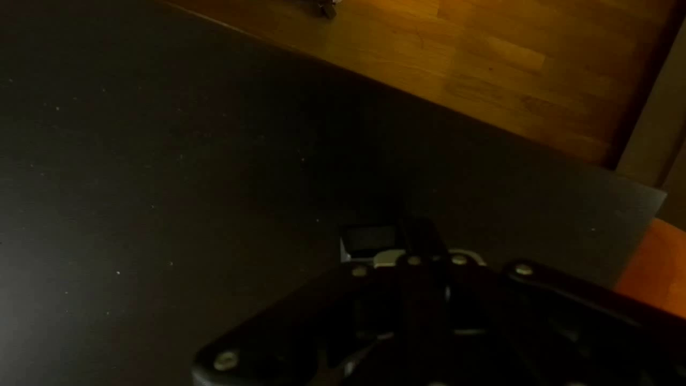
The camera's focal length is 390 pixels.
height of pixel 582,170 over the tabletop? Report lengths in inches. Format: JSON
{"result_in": 0.0}
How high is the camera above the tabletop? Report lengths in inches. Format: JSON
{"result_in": 7.0}
